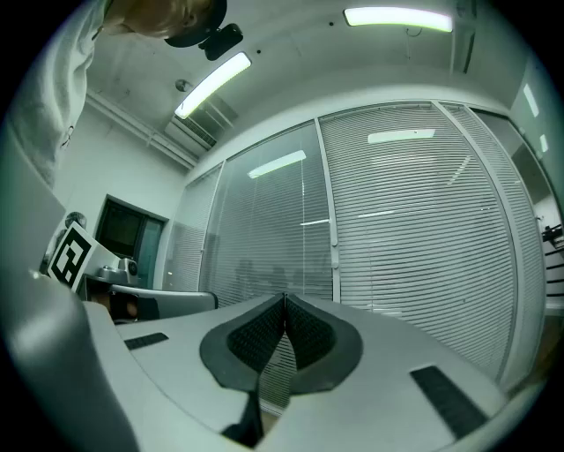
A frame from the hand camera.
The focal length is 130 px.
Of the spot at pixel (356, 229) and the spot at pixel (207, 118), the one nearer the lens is the spot at pixel (356, 229).
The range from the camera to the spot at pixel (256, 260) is 84.0cm.
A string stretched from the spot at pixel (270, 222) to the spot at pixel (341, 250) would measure 48.4cm.
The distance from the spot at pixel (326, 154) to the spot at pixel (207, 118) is 282.0cm.
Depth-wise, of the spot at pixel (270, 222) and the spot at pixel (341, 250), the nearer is the spot at pixel (341, 250).
